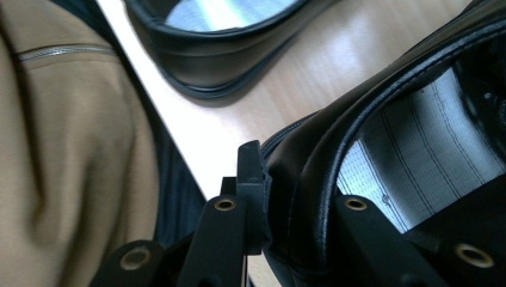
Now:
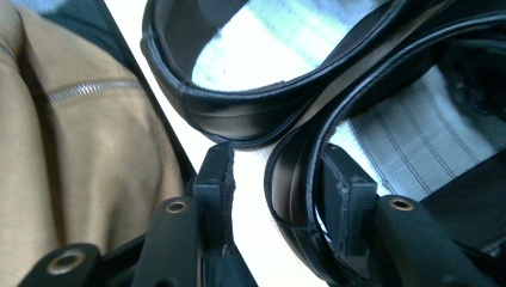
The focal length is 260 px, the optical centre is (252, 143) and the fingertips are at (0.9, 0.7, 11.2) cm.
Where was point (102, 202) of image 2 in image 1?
[77, 156]
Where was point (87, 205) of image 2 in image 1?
[63, 158]
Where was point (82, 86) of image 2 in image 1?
[56, 49]
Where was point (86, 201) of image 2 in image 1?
[62, 155]
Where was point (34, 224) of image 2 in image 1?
[15, 168]
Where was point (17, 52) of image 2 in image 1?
out of view
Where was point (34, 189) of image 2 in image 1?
[12, 138]
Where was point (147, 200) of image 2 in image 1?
[121, 159]
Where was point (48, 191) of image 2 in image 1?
[26, 143]
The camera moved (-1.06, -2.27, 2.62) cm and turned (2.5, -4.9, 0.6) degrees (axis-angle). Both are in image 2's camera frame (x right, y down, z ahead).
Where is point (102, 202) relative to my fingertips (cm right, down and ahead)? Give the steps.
Match in image 1: (77, 156)
Lens distortion: small
With the camera's turn undone = (77, 156) rotated by (-2.5, 4.9, -0.6) degrees = (107, 168)
Shift in y = 168 - 202 = -34 px
Pixels from centre = 168 - 143 = 25 px
Depth = (focal length * move down - pixels from centre * move ahead) / shift = (260 * (-2.27) - 25 * 2.62) / (-34) = (-590.2 - 65.5) / (-34) = -655.7 / (-34) = 19.3 cm
Right of the camera: about -11.3 cm
Down from the camera: about 4.4 cm
From the fingertips = (right, down, depth) - fingertips = (-11.3, 4.4, 19.3) - (0.9, 0.7, 11.2) = (-12.2, 3.7, 8.1) cm
Is that point where the fingertips would close? no
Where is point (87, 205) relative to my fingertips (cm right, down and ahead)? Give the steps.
Match in image 1: (63, 158)
Lens distortion: small
With the camera's turn undone = (63, 158) rotated by (-2.5, 4.9, -0.6) degrees = (95, 170)
Shift in y = 170 - 205 = -35 px
Pixels from centre = 170 - 143 = 27 px
Depth = (focal length * move down - pixels from centre * move ahead) / shift = (260 * (-2.27) - 27 * 2.62) / (-35) = (-590.2 - 70.74) / (-35) = -660.94 / (-35) = 18.9 cm
Right of the camera = (x - centre x) * depth / focal length = (87 - 252) * 18.9 / 260 = -12.0 cm
Down from the camera = (y - centre y) * depth / focal length = (205 - 143) * 18.9 / 260 = 4.5 cm
From the fingertips = (right, down, depth) - fingertips = (-12.0, 4.5, 18.9) - (0.9, 0.7, 11.2) = (-12.9, 3.8, 7.7) cm
Is that point where the fingertips would close? no
